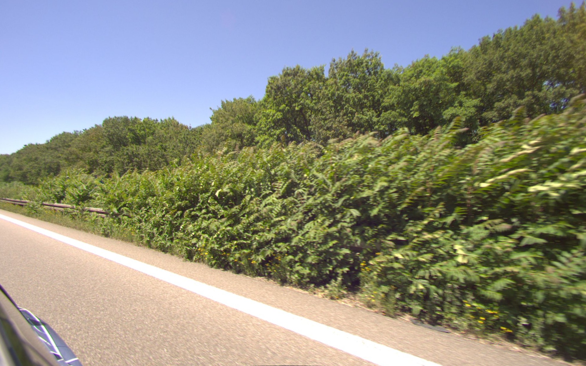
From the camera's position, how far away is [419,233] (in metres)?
3.62

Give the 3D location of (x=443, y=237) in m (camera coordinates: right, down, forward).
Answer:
(1.67, 0.58, 3.29)

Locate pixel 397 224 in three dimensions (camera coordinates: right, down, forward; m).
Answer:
(1.42, 0.54, 3.96)

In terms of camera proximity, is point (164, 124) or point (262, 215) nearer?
point (262, 215)

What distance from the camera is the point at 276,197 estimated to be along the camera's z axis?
5.67 metres

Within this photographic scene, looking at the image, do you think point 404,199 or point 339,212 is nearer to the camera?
point 404,199

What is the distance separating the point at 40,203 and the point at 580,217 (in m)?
20.2

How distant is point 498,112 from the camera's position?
28335mm

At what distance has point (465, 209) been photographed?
376 cm

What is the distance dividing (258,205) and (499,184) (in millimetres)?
3534

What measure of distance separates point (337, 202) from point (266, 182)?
76.8 inches

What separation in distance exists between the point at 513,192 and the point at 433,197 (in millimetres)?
827

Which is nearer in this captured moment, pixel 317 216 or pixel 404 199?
pixel 404 199

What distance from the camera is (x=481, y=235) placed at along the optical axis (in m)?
3.18

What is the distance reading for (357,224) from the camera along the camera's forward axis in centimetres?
439

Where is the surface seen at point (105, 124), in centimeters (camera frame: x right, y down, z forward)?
(-4687, -1437, 7813)

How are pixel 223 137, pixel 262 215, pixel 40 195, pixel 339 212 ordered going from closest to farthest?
pixel 339 212
pixel 262 215
pixel 40 195
pixel 223 137

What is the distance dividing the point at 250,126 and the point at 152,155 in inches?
1161

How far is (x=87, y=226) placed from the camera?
10559mm

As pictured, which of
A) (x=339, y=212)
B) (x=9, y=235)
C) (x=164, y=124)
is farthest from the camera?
(x=164, y=124)

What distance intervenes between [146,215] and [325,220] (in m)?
5.63

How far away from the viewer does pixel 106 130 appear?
2991 inches

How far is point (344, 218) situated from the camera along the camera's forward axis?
436 centimetres
